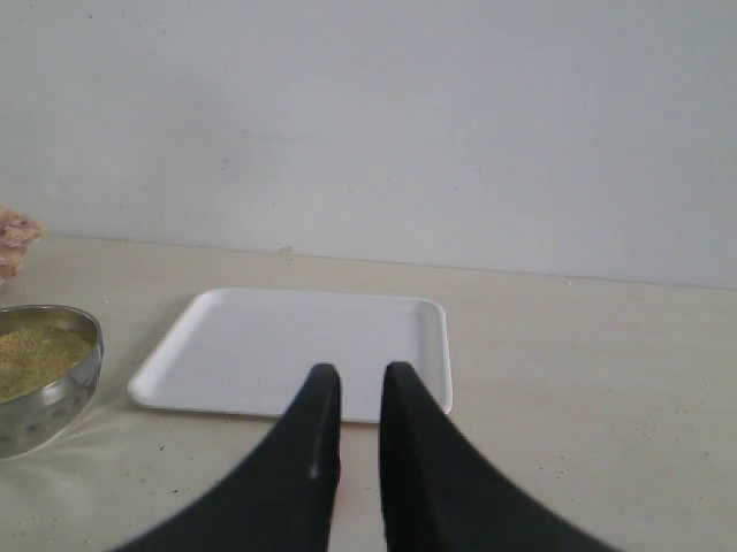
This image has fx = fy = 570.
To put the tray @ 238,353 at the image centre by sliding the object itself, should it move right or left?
right
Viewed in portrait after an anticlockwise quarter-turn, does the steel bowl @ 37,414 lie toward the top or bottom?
bottom
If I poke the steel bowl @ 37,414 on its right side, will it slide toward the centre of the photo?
no
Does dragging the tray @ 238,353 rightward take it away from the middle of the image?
no
